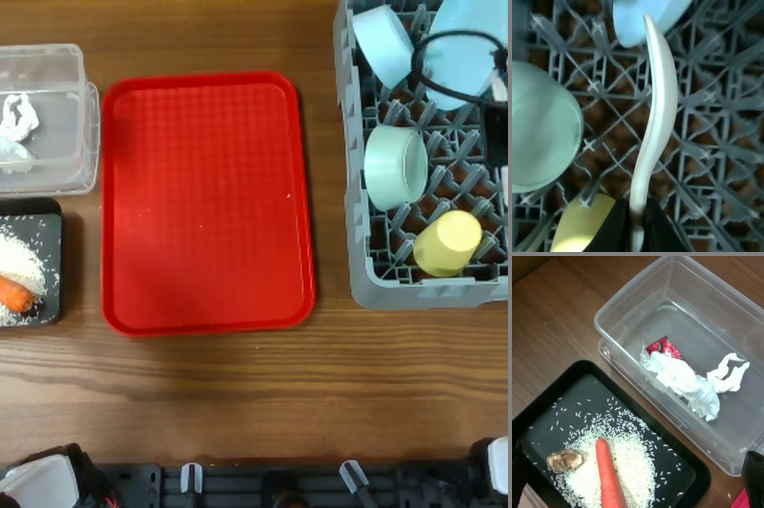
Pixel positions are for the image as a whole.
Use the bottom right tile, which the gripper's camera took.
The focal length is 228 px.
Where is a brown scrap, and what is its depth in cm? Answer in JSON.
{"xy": [564, 461], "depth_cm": 32.4}
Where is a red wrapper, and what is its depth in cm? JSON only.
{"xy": [663, 348], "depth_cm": 39.3}
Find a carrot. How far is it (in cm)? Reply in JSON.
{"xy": [609, 480], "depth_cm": 32.4}
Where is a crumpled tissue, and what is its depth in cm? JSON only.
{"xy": [690, 382], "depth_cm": 33.2}
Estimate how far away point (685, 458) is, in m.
0.358
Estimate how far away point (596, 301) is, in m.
0.447
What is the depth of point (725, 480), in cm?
35.3
